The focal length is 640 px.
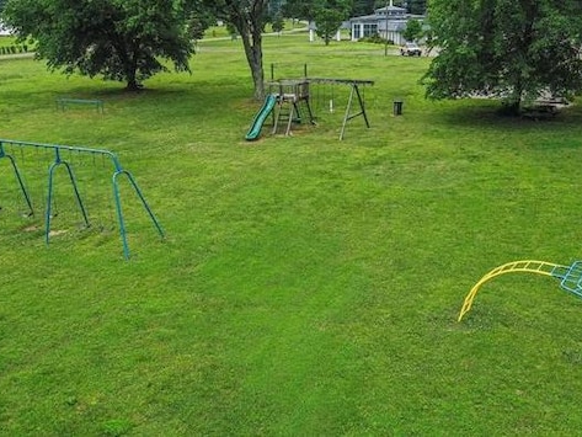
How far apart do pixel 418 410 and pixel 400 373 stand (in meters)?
0.73

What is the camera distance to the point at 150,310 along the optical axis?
9211mm

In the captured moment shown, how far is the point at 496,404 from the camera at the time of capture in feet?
22.5

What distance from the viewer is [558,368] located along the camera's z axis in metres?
7.49

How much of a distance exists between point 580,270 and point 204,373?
5826 millimetres

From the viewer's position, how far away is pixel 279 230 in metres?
12.1

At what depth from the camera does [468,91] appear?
20.9 meters

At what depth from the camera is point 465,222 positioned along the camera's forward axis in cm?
1223

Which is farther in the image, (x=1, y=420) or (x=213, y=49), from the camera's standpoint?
(x=213, y=49)

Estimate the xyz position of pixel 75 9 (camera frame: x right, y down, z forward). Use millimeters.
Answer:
(-9097, -8843, 27210)

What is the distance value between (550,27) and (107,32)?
18960 millimetres

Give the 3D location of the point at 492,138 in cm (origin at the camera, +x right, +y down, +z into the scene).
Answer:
(607, -240, 1907)

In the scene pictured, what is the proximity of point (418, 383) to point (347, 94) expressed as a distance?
76.1ft

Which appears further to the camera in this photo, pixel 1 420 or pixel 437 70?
pixel 437 70

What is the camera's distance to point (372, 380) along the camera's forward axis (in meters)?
7.38

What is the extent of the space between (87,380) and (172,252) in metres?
3.95

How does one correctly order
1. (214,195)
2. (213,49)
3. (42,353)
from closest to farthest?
1. (42,353)
2. (214,195)
3. (213,49)

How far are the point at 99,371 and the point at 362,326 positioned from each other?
3.40 metres

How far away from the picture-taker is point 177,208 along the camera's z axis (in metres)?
13.7

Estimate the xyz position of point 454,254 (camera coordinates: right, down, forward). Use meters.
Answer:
(2.77, 0.60, 10.75)

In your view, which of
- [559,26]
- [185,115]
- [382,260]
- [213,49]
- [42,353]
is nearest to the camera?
[42,353]

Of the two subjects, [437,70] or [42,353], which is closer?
[42,353]

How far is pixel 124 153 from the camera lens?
1900 centimetres
